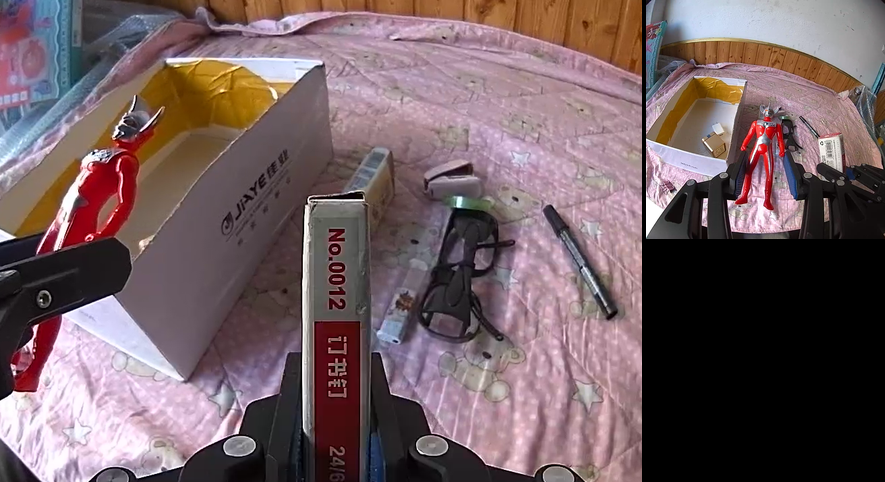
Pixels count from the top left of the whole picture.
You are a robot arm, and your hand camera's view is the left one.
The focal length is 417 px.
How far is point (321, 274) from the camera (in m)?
0.091
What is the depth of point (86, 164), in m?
0.133
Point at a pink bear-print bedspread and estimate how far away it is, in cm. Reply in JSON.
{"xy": [637, 351], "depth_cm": 27.6}
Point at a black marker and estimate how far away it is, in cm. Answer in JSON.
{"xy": [577, 254], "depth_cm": 33.9}
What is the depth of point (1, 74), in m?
0.658
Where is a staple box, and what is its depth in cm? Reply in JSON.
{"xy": [337, 310], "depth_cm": 9.0}
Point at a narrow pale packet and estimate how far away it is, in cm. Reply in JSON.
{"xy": [374, 178], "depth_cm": 36.7}
